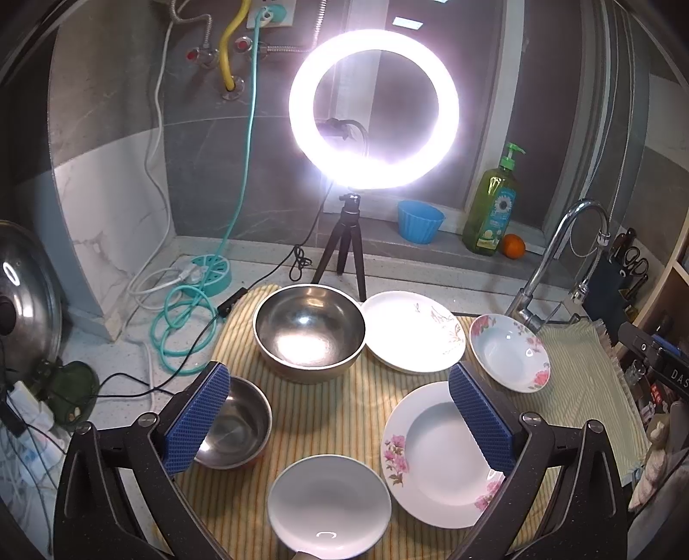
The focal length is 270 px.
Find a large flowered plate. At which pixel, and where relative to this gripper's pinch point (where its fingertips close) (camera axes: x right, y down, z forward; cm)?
[435,452], offset (11.9, 17.3, 13.7)

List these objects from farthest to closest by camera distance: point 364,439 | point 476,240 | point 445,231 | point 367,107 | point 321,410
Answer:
point 445,231, point 476,240, point 367,107, point 321,410, point 364,439

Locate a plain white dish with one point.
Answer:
(330,502)

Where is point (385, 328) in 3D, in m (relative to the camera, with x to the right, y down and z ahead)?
(0.076, 0.070, 0.436)

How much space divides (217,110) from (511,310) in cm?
72.8

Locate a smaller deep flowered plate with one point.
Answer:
(510, 353)

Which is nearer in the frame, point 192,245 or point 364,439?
point 364,439

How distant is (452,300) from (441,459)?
0.387 m

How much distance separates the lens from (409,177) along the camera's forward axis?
392 millimetres

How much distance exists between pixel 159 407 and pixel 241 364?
0.492 feet

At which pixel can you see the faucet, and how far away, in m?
(543, 266), 0.402 m

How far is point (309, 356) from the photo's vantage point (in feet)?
1.179

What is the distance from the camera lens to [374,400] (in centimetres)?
32.4

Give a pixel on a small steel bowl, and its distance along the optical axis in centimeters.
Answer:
(235, 424), 25.7 centimeters

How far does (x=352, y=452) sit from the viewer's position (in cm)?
26.6

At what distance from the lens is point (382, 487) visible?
0.624 ft

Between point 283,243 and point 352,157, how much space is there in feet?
0.893

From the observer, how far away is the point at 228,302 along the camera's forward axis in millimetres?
441

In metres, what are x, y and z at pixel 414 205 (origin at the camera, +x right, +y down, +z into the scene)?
(0.179, -0.195, 0.605)

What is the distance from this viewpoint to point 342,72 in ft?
1.407

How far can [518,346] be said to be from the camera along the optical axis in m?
0.411

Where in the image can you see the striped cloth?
(345, 414)
